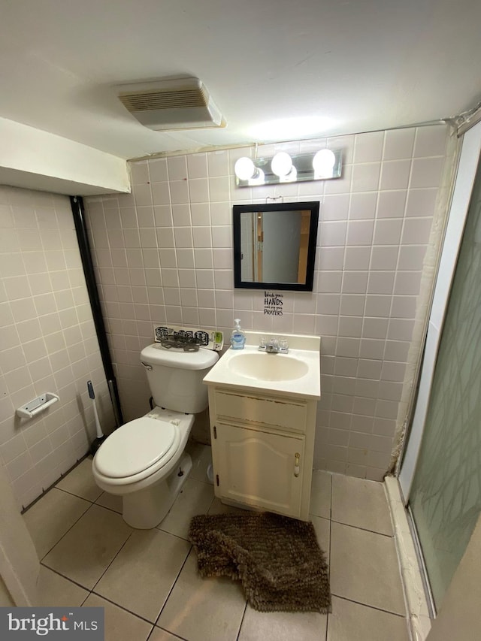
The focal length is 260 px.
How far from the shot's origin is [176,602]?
102cm

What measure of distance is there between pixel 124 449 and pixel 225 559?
2.10ft

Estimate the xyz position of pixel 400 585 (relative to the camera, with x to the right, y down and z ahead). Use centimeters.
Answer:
(65, 108, 106)

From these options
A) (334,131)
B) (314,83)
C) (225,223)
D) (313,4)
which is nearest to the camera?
(313,4)

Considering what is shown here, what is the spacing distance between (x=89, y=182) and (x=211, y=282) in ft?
2.30

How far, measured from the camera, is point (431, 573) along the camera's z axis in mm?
1003

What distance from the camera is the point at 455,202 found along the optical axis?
988 mm

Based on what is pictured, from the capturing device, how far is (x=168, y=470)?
1.19m

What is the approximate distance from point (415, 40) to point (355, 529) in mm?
1783

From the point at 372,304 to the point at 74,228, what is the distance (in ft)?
5.40

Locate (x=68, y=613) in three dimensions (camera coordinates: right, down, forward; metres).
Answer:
(-0.65, 1.10, 0.98)

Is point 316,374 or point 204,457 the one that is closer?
point 316,374

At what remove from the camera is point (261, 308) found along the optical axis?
1.37 meters

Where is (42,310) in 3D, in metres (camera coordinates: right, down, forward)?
(-1.03, -0.05, 1.35)

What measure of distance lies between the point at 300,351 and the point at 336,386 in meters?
0.28

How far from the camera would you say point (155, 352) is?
1440mm

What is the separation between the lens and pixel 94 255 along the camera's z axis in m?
1.55

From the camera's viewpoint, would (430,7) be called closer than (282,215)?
Yes

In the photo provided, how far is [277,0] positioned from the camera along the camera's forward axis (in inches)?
18.6

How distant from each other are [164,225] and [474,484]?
1.61m

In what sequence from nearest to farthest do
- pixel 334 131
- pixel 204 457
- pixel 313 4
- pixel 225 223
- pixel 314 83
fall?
pixel 313 4 → pixel 314 83 → pixel 334 131 → pixel 225 223 → pixel 204 457

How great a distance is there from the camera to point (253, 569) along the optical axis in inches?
42.5
